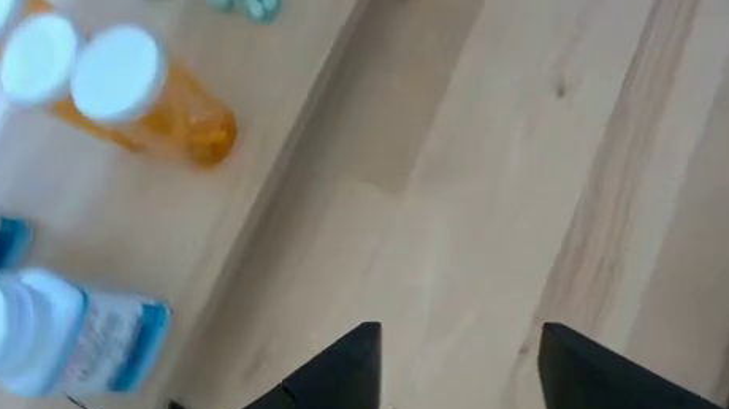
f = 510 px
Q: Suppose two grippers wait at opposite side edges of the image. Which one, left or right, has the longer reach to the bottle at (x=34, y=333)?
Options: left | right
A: right
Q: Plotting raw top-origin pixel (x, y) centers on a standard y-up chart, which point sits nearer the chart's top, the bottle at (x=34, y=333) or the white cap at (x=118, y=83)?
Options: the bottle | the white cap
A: the bottle
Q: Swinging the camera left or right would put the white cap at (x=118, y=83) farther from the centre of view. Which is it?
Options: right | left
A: right
